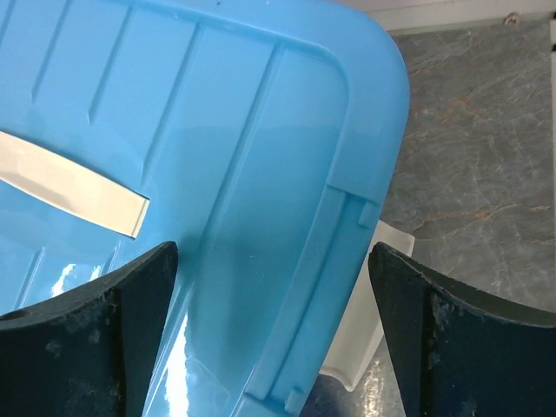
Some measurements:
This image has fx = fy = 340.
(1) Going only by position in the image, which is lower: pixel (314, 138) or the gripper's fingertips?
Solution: The gripper's fingertips are lower in the image.
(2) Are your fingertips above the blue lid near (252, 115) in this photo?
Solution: No.
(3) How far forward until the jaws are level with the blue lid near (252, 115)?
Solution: 0.046m along the approach axis.
